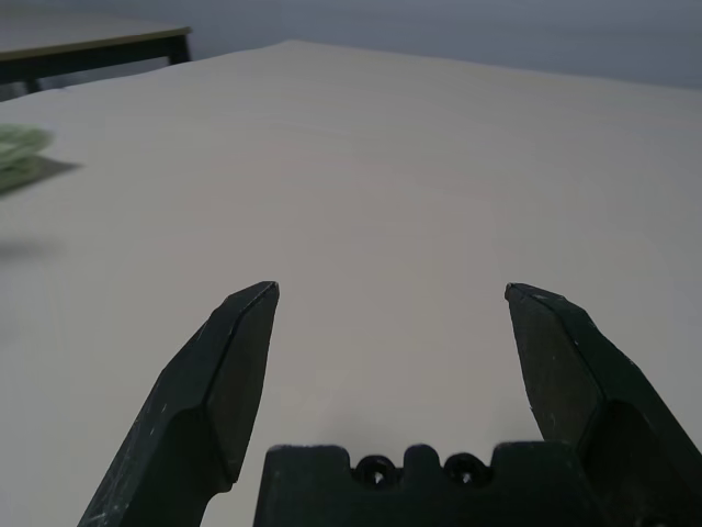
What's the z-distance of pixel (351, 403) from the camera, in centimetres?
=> 19.1 cm.
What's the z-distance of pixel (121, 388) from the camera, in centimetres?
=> 19.6 cm.
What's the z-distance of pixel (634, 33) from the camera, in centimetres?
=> 65.9 cm.
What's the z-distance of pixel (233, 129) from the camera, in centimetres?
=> 52.5 cm.
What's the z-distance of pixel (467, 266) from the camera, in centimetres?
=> 28.4 cm.
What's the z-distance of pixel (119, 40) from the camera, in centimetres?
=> 118.8 cm.
